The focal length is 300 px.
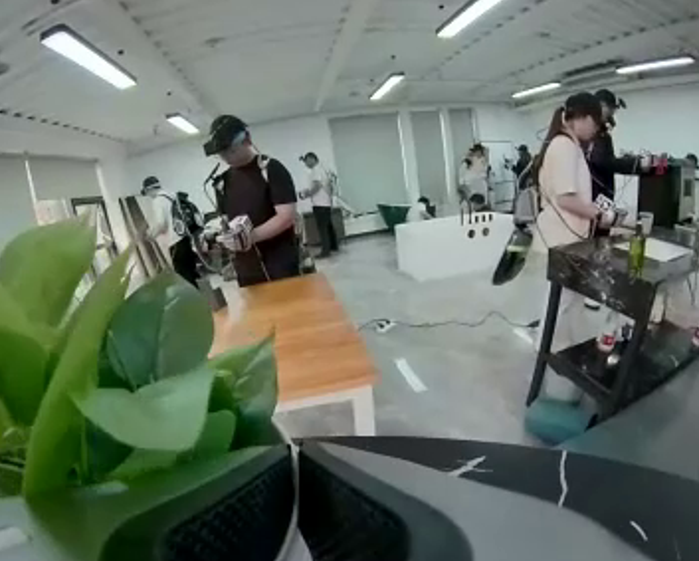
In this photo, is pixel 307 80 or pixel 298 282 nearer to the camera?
pixel 298 282

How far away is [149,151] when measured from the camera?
176.02 inches

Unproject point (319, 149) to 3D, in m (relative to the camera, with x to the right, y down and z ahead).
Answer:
(-0.500, -2.411, 5.278)

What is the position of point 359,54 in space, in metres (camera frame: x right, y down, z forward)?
(0.213, -2.961, 3.473)

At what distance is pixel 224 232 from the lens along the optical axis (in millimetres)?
1387

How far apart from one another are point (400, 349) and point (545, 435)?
1168 mm

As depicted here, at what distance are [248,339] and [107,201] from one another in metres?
5.14

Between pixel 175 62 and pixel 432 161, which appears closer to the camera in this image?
pixel 175 62

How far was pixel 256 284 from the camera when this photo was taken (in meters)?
1.65

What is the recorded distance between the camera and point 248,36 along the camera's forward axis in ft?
8.13

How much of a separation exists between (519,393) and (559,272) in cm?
84.5

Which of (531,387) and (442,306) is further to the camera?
(442,306)

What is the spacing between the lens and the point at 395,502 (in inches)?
3.06

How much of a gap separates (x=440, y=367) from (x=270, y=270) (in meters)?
1.30

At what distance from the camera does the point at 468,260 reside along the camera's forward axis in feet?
12.00

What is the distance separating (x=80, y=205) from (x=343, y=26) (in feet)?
14.52

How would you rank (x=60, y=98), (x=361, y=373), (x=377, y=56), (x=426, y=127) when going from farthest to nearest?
(x=426, y=127) → (x=377, y=56) → (x=60, y=98) → (x=361, y=373)

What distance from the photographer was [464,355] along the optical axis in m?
2.08

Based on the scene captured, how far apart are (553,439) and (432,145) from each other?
5457mm

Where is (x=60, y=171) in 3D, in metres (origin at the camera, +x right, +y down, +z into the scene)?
(-4.068, -1.680, 3.006)

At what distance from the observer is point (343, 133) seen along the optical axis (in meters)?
5.31

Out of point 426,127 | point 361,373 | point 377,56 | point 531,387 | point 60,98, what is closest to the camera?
point 361,373

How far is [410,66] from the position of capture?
13.313 ft
